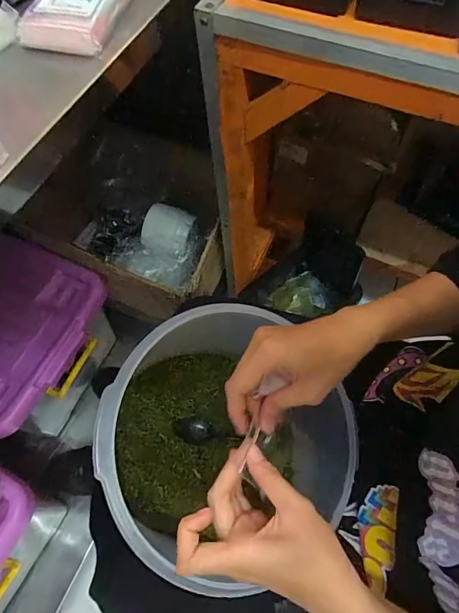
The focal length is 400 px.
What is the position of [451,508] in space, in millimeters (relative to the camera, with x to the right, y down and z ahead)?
(184, 167, 320)

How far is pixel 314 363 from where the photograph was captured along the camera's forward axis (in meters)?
0.300

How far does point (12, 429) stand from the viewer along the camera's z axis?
0.730 metres

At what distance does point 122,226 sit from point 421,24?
0.819m

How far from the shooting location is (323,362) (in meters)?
0.301

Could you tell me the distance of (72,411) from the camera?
0.981 m

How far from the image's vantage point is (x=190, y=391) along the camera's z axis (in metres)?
0.543

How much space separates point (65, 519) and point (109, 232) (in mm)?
672

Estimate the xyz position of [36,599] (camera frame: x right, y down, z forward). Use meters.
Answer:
(-0.397, 0.608, 0.862)

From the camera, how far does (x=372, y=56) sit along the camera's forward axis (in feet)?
1.278

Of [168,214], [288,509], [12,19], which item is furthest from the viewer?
[168,214]

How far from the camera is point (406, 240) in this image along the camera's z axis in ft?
2.597

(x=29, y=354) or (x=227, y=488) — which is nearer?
(x=227, y=488)

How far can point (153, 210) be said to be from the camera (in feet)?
3.405

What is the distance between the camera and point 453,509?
0.318 meters

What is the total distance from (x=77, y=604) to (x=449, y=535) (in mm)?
915

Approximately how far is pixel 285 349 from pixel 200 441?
0.930ft

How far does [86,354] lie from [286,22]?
0.710m

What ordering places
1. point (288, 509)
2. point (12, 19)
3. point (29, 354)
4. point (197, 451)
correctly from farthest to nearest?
point (29, 354)
point (197, 451)
point (12, 19)
point (288, 509)

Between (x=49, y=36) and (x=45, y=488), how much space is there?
852 millimetres

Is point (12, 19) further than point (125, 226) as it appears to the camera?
No

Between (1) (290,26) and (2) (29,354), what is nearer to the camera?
(1) (290,26)

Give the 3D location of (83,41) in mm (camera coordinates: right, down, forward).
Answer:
(-135, -247, 375)
